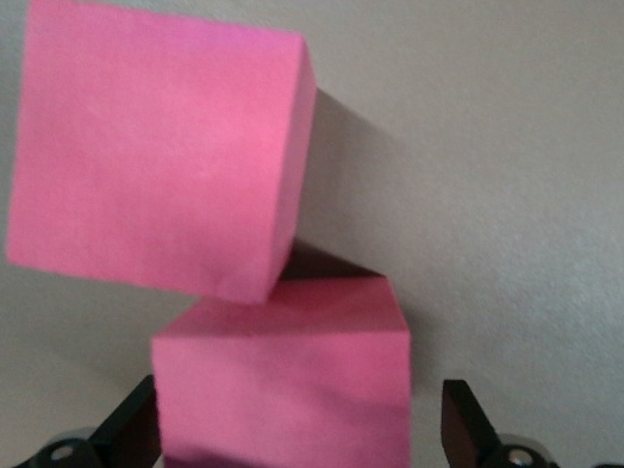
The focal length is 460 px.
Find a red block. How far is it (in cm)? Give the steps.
Pixel: (286, 404)
Edges: (156, 389), (410, 389)
Size in pixels = 410 - 156 = 254 px
Actual size ≈ 5.7 cm
Distance = focal length * actual size / size in pixels = 460 * 5.7 / 254 = 10.3 cm
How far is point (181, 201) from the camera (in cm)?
10.0
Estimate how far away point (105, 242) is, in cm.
10.1
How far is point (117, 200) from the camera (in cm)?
10.0
